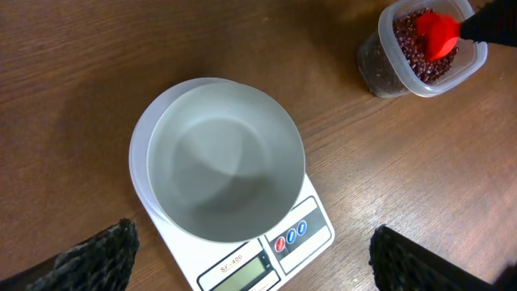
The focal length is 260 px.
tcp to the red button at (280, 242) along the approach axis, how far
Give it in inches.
5 in
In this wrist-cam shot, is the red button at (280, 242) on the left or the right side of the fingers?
right
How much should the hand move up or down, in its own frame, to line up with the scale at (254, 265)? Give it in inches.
6 in down
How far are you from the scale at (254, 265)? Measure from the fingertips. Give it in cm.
18 cm
